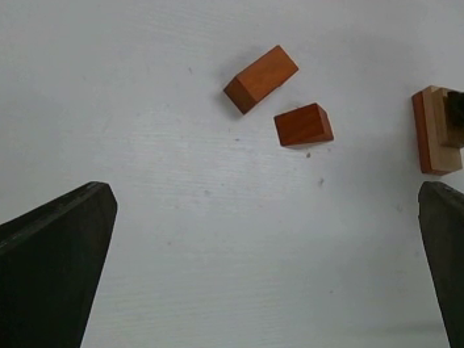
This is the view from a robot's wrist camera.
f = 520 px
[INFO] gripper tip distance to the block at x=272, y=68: 31 centimetres.
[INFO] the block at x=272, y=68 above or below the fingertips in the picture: Above.
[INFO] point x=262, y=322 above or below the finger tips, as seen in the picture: Below.
